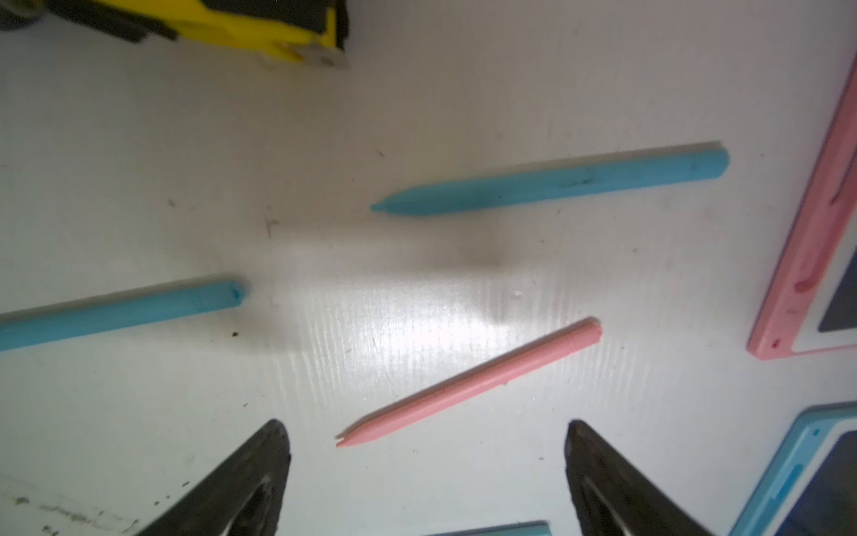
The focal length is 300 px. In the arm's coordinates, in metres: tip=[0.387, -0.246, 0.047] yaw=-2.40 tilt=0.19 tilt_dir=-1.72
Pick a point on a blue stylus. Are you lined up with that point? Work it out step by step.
Blue stylus: pixel (430, 199)
Where the gripper would land: (416, 370)
Offset right in the image ≈ 0.004 m
Offset up in the image ≈ 0.065 m
Image right, in the arm's axes = (cos(yaw), sin(yaw)) = (cos(-2.40), sin(-2.40)) = (-0.737, -0.675)
Image up, in the arm's axes = (-sin(yaw), cos(yaw)) = (0.675, -0.737)
Move = offset right × image right + offset up × image up = 0.004 × (-0.737, -0.675) + 0.065 × (0.675, -0.737) = (0.041, -0.051) m
Goal = tip + move = (0.387, -0.246) + (0.041, -0.051) = (0.428, -0.297) m
Distance to move = √(0.041² + (-0.051)²) = 0.065 m
Lined up (within 0.02 m)? 0.065 ≥ 0.02, so no
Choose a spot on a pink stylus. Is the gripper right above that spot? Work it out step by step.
Pink stylus: pixel (578, 336)
Where the gripper would land: (416, 370)
Offset right in the image ≈ 0.067 m
Offset up in the image ≈ 0.012 m
Image right, in the arm's axes = (cos(yaw), sin(yaw)) = (cos(-2.40), sin(-2.40)) = (-0.737, -0.675)
Image up, in the arm's axes = (-sin(yaw), cos(yaw)) = (0.675, -0.737)
Move = offset right × image right + offset up × image up = 0.067 × (-0.737, -0.675) + 0.012 × (0.675, -0.737) = (-0.041, -0.054) m
Goal = tip + move = (0.387, -0.246) + (-0.041, -0.054) = (0.346, -0.300) m
Distance to move = √((-0.041)² + (-0.054)²) = 0.068 m
Lined up (within 0.02 m)? 0.068 ≥ 0.02, so no
